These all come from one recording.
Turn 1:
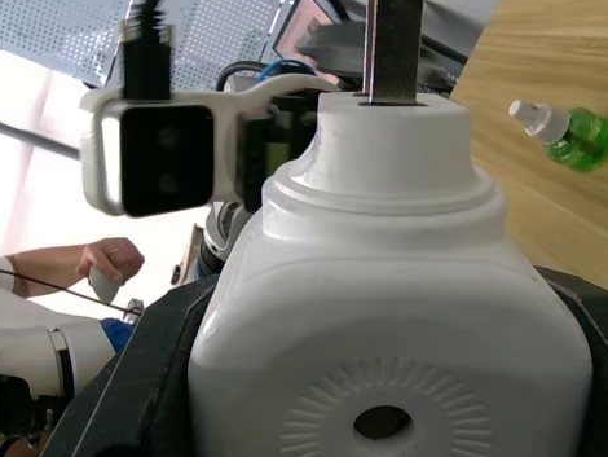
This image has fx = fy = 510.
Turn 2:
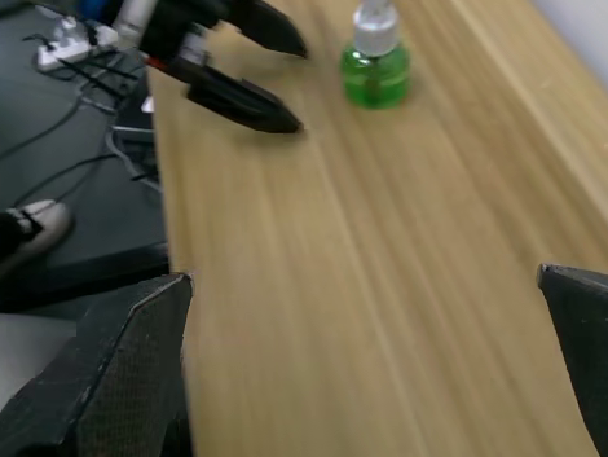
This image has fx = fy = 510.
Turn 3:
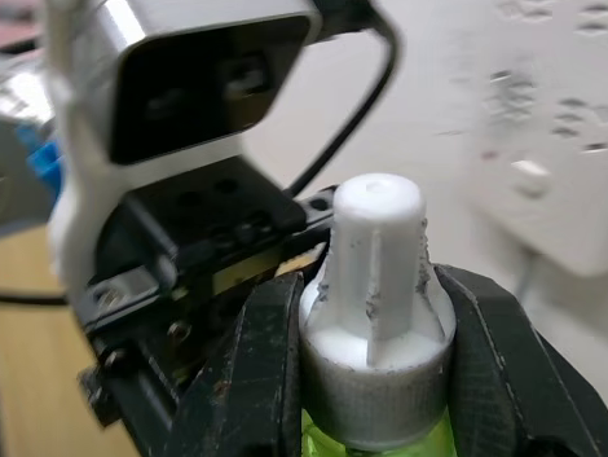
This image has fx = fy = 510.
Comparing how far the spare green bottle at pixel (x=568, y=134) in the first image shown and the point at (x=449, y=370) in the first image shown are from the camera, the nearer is the point at (x=449, y=370) in the first image shown.
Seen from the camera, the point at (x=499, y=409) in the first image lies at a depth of 6.6 cm.
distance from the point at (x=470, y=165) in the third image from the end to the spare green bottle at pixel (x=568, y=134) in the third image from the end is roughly 34.2 cm
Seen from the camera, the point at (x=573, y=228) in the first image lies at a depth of 40.7 cm.
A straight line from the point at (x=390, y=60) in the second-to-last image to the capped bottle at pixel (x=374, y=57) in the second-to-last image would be 1.2 cm long.
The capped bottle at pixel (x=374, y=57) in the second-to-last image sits 34.0 cm from the camera.
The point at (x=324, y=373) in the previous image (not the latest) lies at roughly 26.5 cm from the camera.
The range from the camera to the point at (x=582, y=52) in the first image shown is 46.6 cm.
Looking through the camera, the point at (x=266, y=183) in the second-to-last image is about 33.9 cm away.
